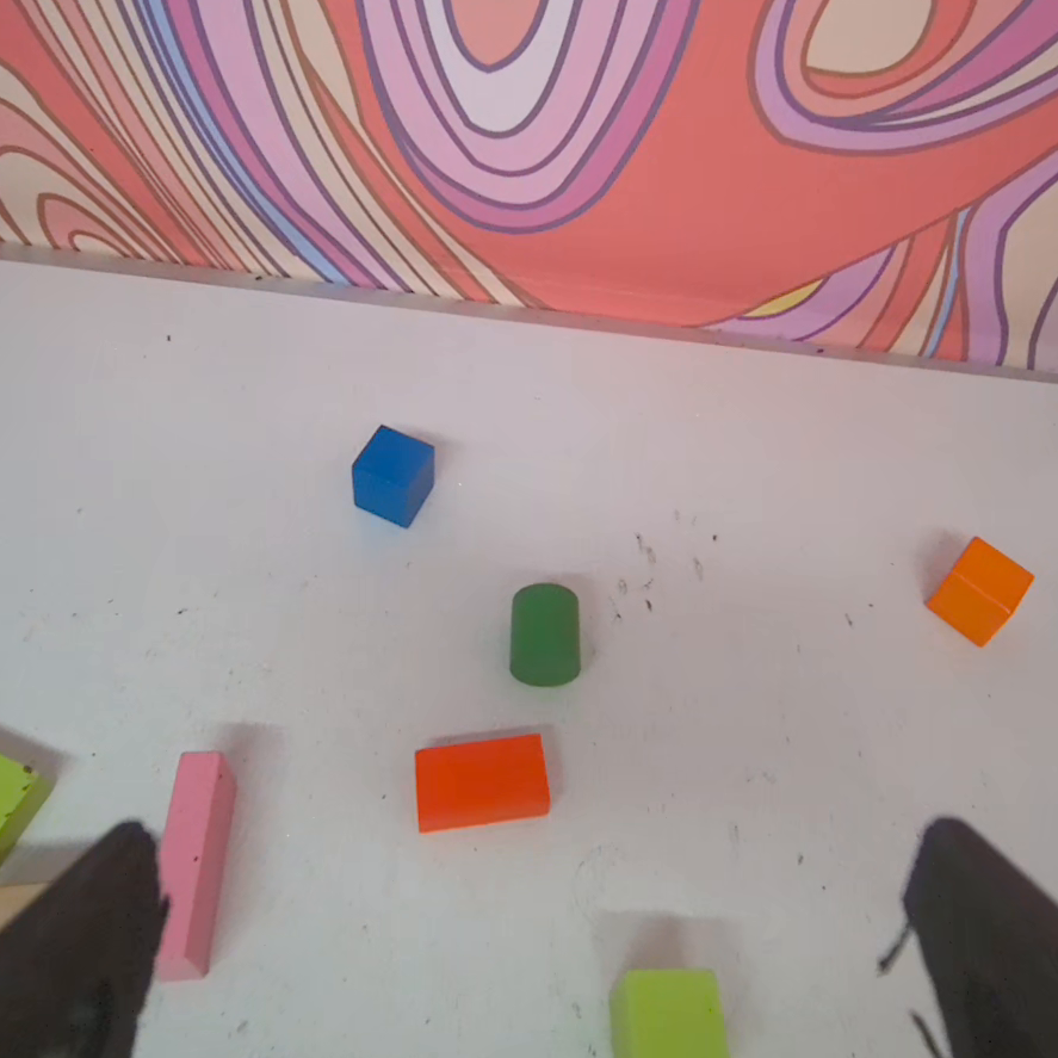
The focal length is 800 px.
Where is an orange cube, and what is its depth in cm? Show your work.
Location: (981, 594)
Endpoints: (955, 627), (1007, 556)
Size in pixels = √((1007 - 955)² + (627 - 556)²) = 88 px
Physical size ≈ 4.0 cm
Distance from the camera = focal length × physical size / size in pixels = 800 × 4.0 / 88 = 36.4 cm
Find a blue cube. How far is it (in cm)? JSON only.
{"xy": [393, 475], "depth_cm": 38.5}
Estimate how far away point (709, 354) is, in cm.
51.3
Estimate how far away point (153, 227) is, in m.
0.534
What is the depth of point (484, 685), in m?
0.353
